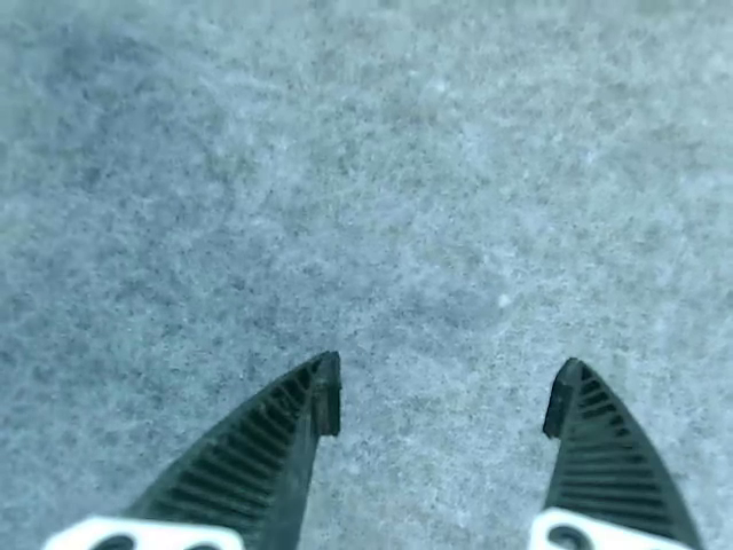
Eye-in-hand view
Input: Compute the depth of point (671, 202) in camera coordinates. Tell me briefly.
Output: 15.6cm or so.
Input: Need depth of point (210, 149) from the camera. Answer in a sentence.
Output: I'd say 15.3cm.
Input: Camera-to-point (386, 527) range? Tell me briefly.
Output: Approximately 14.2cm.
